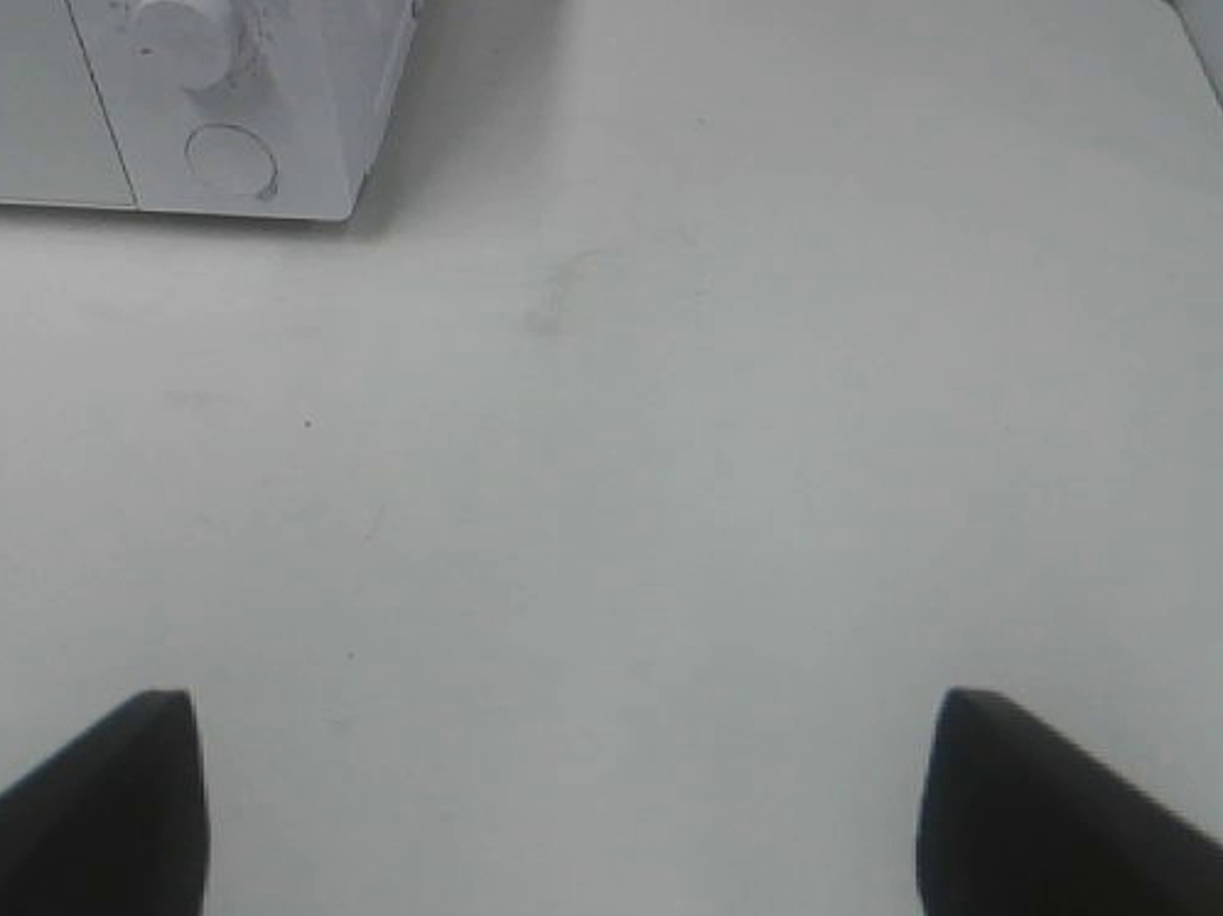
Question: Should someone behind the camera, looking the same way, grab the round knob seen at x=182, y=18 with their right or left hand to avoid reaching across their body?
Answer: Left.

Question: Is the round knob seen at x=182, y=18 farther from the right or left edge of the photo?
Answer: Right.

